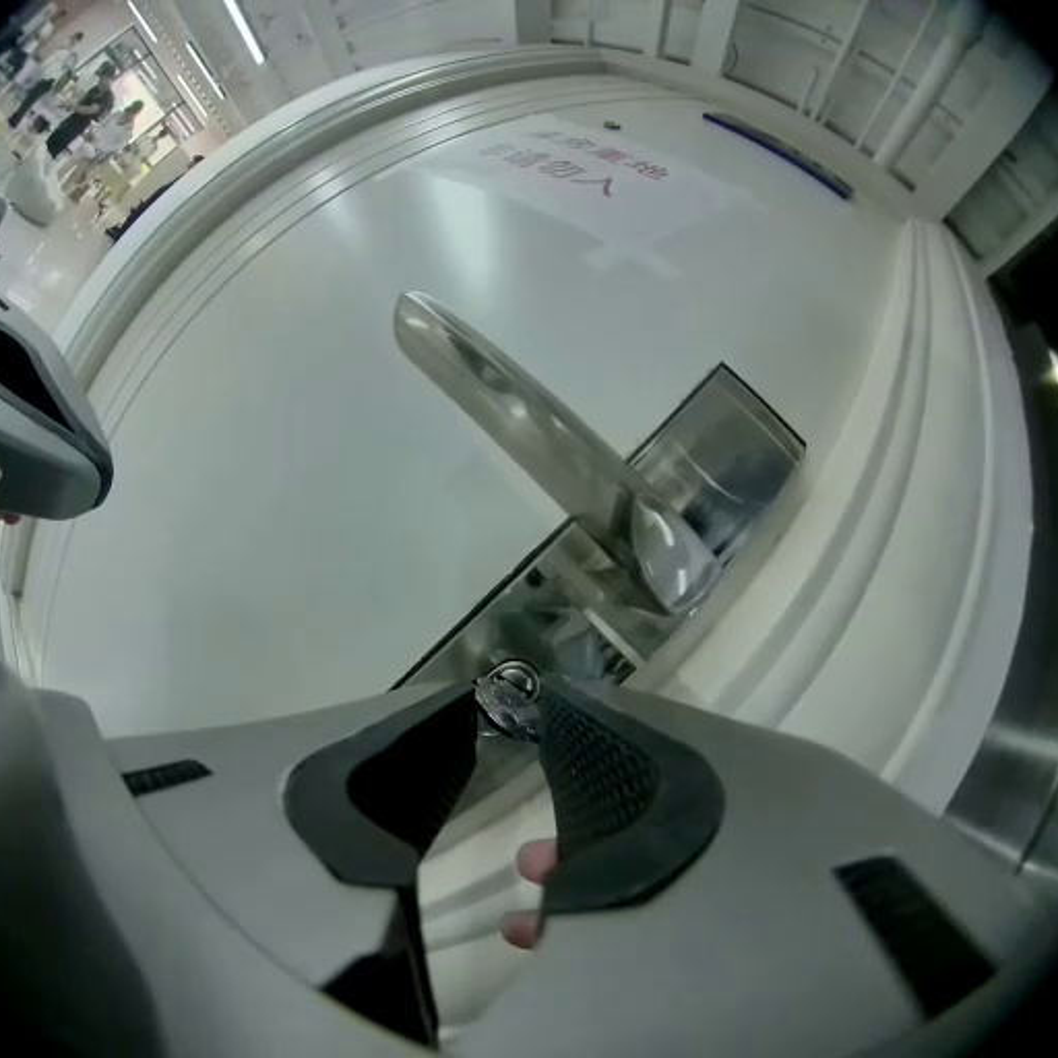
Say the depth of the silver lever handle. (in centimetres) Format: JSON
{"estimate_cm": 8}
Can I get the width of the silver lever handle, in centimetres? Format: JSON
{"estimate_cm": 2}
